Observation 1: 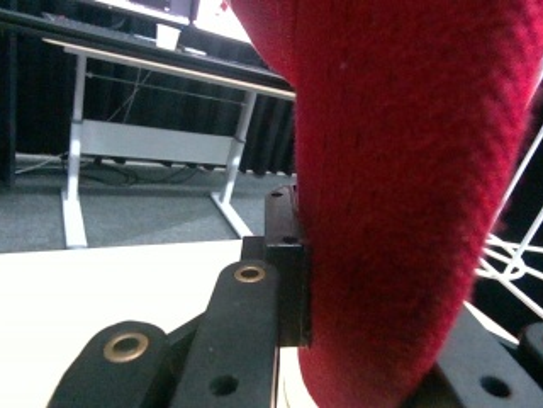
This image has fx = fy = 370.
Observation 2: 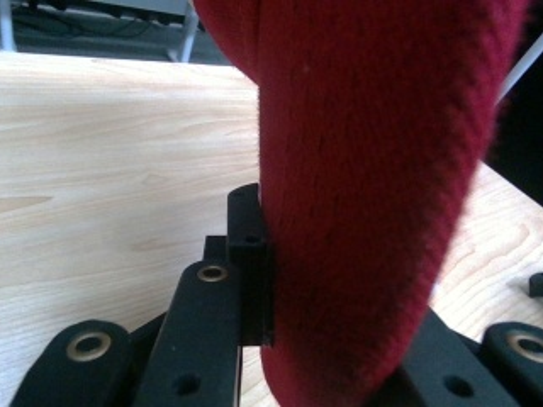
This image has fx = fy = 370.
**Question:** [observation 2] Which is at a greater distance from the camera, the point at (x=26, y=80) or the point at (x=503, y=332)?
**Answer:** the point at (x=26, y=80)

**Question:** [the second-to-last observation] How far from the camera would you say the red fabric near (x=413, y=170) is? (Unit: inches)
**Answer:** about 2.0 inches

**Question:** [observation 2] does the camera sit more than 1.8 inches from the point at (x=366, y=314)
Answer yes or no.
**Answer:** yes

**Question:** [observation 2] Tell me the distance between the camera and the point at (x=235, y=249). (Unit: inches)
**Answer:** about 3.3 inches

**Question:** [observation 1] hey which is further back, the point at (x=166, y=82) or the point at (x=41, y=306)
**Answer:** the point at (x=166, y=82)

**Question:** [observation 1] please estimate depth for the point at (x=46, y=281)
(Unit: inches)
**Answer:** about 15.4 inches

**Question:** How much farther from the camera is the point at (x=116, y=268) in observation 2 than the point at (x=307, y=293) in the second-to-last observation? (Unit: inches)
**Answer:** 4.8 inches

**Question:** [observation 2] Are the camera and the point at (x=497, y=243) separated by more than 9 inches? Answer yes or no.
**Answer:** yes

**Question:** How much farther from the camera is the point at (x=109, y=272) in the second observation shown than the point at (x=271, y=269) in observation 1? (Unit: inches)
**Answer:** 5.0 inches

